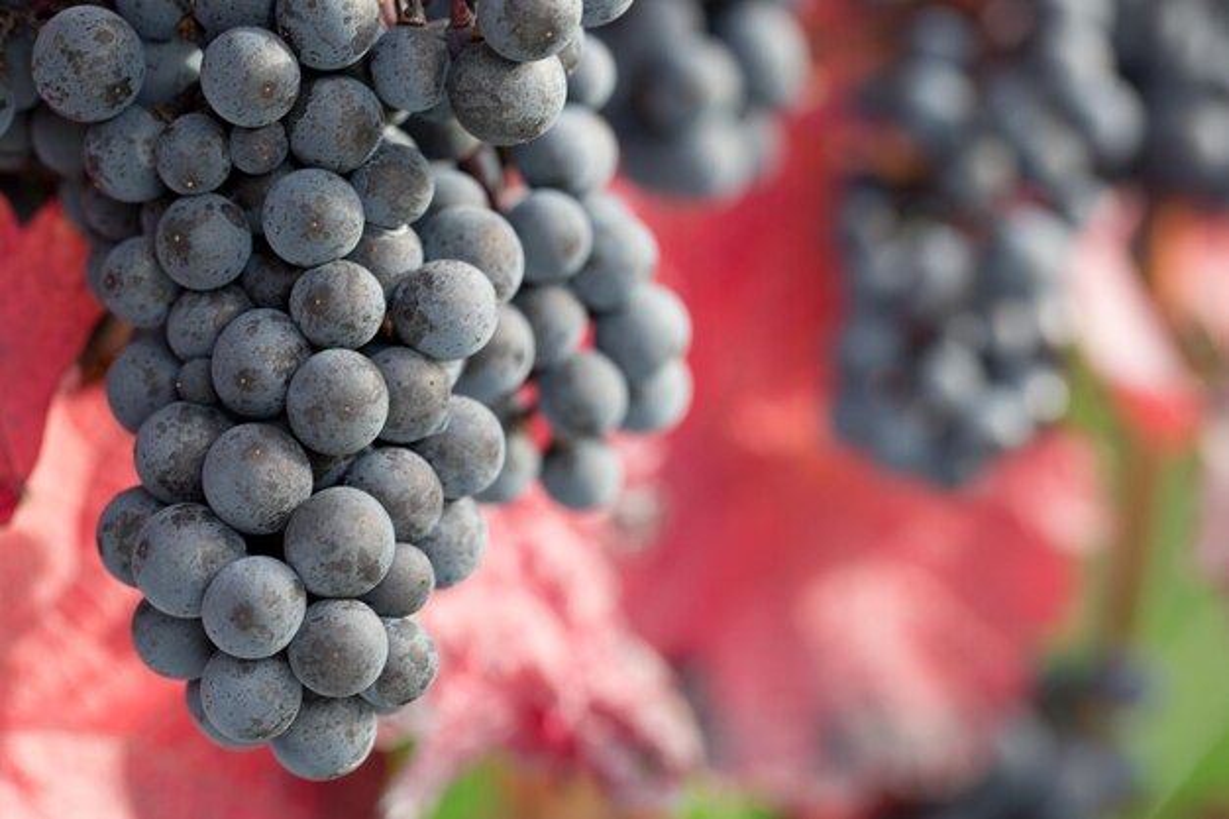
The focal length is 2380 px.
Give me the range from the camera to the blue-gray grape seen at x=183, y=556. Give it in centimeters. Around 28.9 centimeters.
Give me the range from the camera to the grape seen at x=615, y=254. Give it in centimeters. Around 33.6 centimeters.
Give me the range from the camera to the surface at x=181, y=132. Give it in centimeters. Around 29.9 centimeters.
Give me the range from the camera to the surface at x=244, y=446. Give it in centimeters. Around 29.1 centimeters.
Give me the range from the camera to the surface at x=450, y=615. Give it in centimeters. Around 41.4 centimeters.
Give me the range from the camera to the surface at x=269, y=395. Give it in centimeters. Around 29.5 centimeters.
